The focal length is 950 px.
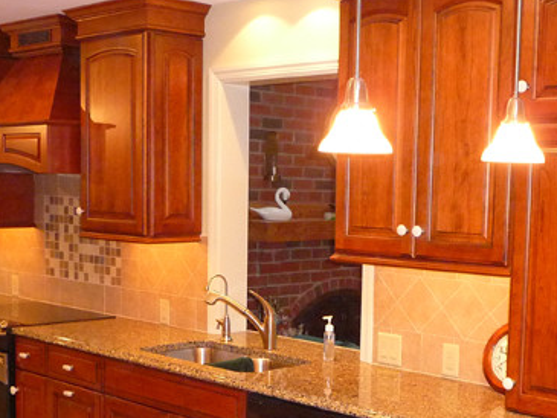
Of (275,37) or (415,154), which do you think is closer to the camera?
(415,154)

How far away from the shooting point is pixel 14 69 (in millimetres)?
5142

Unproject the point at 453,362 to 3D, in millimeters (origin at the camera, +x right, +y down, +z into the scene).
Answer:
(646, 563, 3440)

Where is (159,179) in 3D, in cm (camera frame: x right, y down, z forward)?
(-53, -13, 431)

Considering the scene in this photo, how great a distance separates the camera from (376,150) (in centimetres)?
213

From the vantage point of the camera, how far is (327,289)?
5.48 meters

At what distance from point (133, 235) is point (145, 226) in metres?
0.10

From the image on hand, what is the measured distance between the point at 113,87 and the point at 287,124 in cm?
102

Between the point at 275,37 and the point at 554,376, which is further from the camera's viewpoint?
the point at 275,37

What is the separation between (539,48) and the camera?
2.82m

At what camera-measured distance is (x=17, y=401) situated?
454 cm

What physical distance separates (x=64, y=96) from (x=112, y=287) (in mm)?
1015

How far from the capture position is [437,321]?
3507mm

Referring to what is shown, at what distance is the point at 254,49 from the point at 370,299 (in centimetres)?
125

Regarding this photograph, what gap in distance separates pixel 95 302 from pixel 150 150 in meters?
1.22

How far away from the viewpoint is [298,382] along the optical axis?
11.1 feet

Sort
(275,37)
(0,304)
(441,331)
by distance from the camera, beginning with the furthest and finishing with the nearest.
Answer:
1. (0,304)
2. (275,37)
3. (441,331)

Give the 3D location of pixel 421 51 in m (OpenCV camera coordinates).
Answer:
(0.47, -0.51, 3.15)

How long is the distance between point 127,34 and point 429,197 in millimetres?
1870

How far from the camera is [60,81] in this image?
478 cm

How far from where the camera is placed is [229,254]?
449 centimetres

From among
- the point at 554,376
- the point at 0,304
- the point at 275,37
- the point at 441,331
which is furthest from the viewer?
the point at 0,304

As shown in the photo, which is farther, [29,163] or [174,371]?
[29,163]
